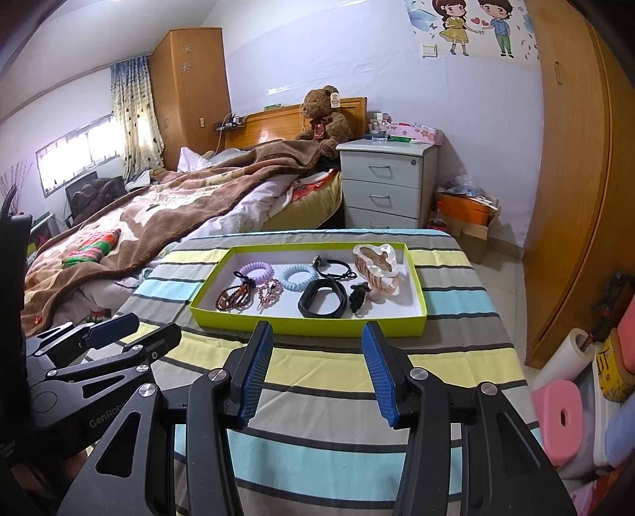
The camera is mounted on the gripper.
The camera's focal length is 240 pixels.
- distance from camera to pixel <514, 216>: 1.029 meters
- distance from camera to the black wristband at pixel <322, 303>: 0.304 meters
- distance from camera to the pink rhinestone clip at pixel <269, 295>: 0.323 meters
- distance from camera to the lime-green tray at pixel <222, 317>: 0.265 meters
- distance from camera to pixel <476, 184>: 1.072 meters
